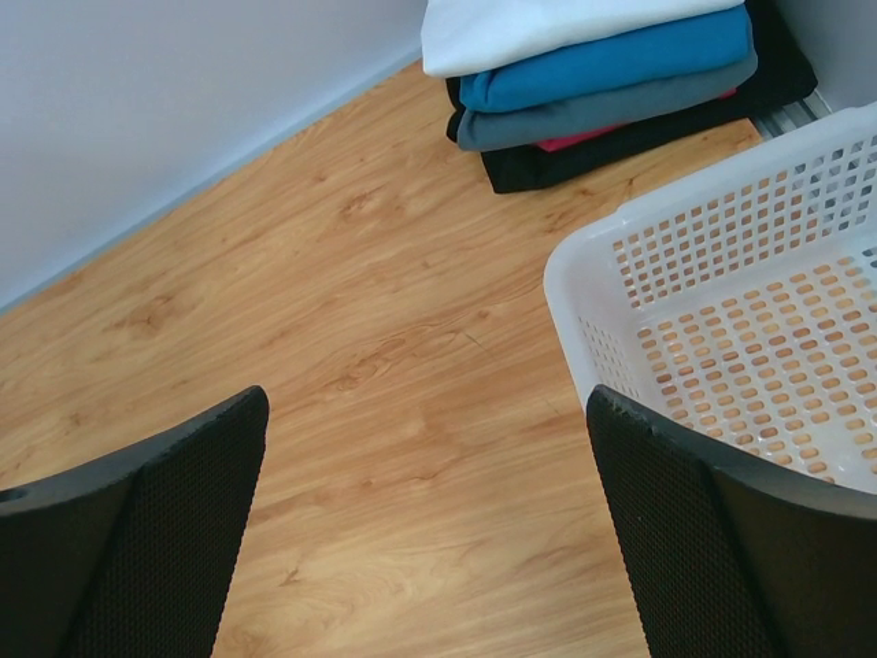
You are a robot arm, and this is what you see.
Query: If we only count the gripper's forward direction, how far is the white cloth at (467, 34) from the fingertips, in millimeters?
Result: ~343 mm
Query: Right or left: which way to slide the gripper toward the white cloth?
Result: right
